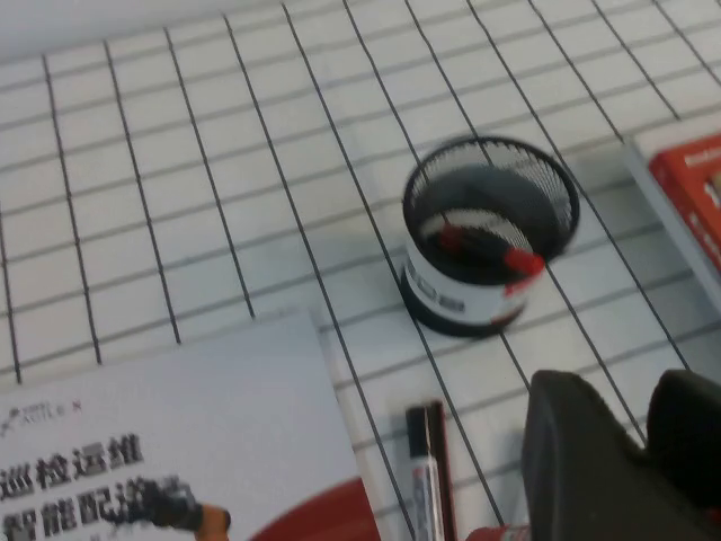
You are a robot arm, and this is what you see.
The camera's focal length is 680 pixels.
Is the pen holder located at 489,202 small enough across to fit a 120 millimetres opening? (yes/no)
Yes
Compute the real length of the pen holder located at 489,202. Use millimeters. Roughly is fine.
About 116 millimetres
